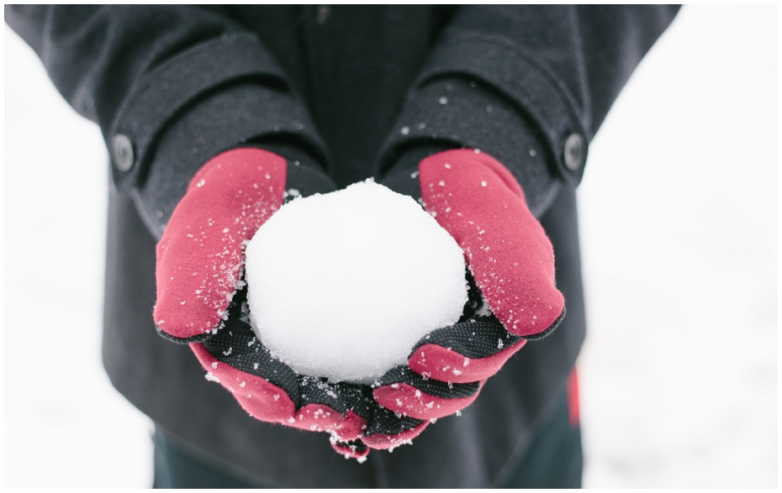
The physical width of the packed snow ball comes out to 12 centimetres.
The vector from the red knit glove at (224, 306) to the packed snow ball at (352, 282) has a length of 7 centimetres.
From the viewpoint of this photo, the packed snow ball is 35 centimetres away.
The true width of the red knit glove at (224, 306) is 11 centimetres.
